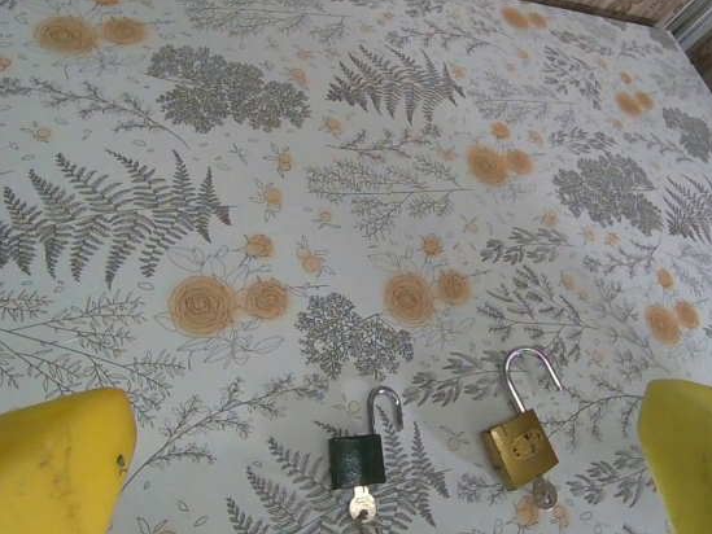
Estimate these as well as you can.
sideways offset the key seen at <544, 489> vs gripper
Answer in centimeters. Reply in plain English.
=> In the left-right direction, the key seen at <544, 489> is displaced from the claw by 11.0 cm to the right.
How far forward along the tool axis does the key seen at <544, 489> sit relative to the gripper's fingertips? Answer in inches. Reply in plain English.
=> Projected onto the approach axis, the distance from the fingertips to the key seen at <544, 489> comes to 6.2 in.
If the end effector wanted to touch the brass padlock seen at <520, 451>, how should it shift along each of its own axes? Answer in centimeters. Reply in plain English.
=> The hand-frame displacement from the fingertips to the brass padlock seen at <520, 451> is 9.3 cm to the right, 20.8 cm down and 16.4 cm forward.
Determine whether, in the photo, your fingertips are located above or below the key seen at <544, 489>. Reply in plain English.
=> In the photo, the fingertips are above the key seen at <544, 489>.
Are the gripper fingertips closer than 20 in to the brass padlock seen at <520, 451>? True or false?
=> true
